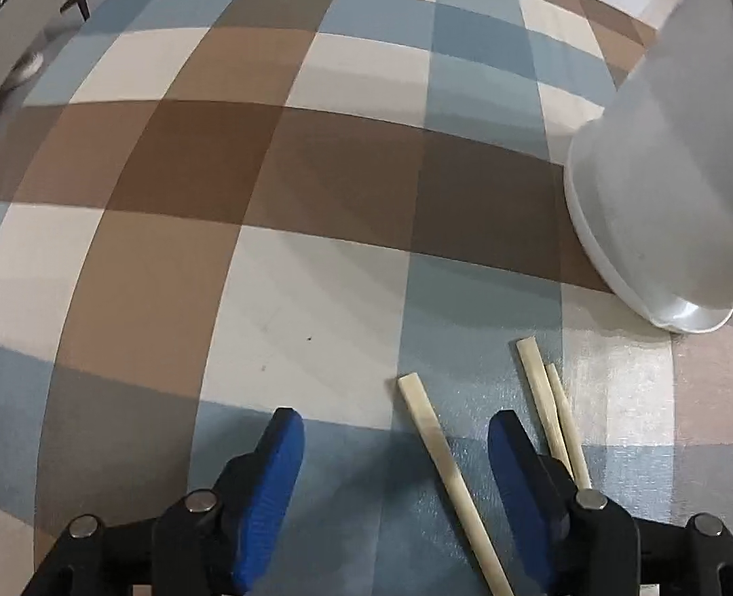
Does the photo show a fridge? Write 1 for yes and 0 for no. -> 0
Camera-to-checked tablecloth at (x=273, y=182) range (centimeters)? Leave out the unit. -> 15.6
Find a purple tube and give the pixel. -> purple tube not found
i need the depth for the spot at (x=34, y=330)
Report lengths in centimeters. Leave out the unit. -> 12.4
